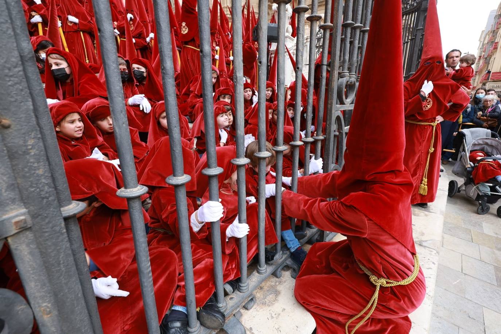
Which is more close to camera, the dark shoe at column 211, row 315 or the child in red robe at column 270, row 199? dark shoe
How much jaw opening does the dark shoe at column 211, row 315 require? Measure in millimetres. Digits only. 96
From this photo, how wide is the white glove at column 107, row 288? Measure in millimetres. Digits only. 86
